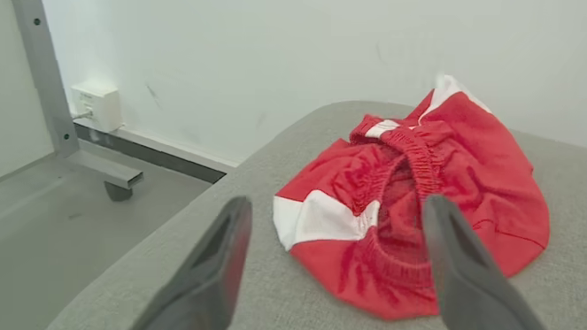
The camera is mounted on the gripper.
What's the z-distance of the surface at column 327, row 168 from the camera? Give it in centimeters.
It's roughly 30.4 centimeters from the lens.
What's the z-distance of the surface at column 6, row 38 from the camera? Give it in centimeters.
It's roughly 73.6 centimeters from the lens.
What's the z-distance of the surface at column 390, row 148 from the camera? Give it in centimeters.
It's roughly 31.9 centimeters from the lens.
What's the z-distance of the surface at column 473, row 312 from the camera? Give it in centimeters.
It's roughly 7.2 centimeters from the lens.
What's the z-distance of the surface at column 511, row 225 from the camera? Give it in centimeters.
It's roughly 27.1 centimeters from the lens.
